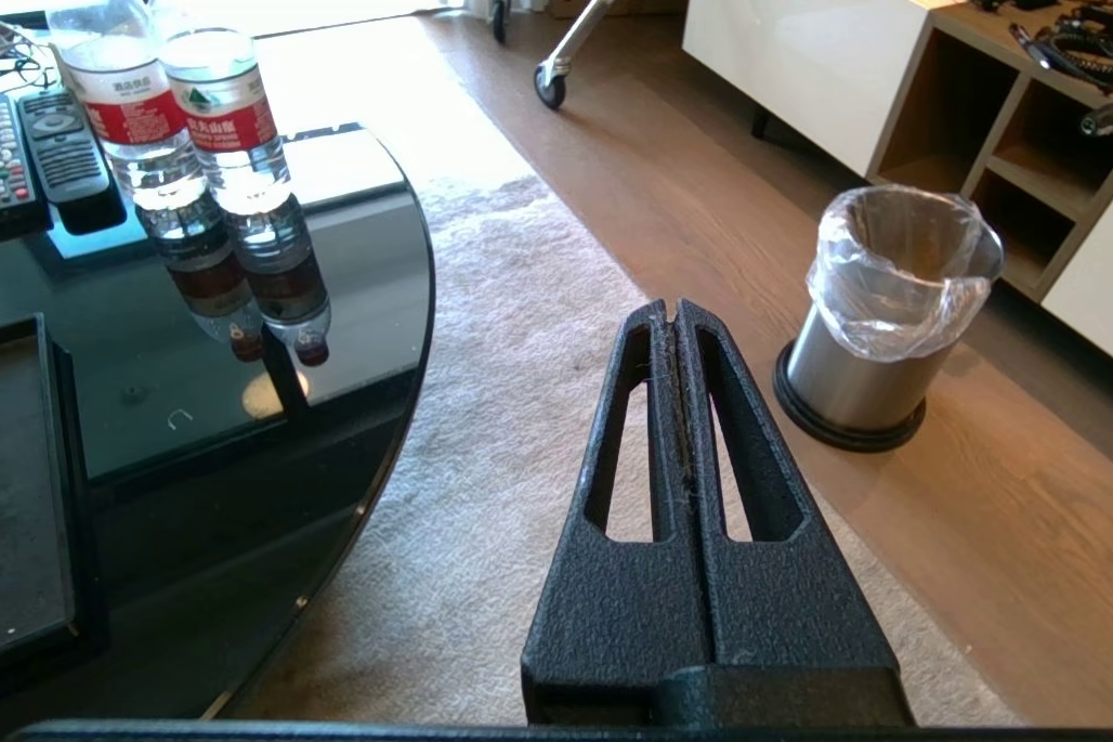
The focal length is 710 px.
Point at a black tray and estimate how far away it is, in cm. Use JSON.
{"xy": [10, 610], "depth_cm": 35.6}
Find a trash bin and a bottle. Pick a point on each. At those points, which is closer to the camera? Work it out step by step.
Trash bin: pixel (909, 250), depth ≈ 95.5 cm
Bottle: pixel (207, 50), depth ≈ 48.9 cm
Depths: 48.9 < 95.5
Closer to the camera: bottle
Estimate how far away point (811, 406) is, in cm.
104.0
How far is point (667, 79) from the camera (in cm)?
178.0
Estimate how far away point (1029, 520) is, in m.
0.963
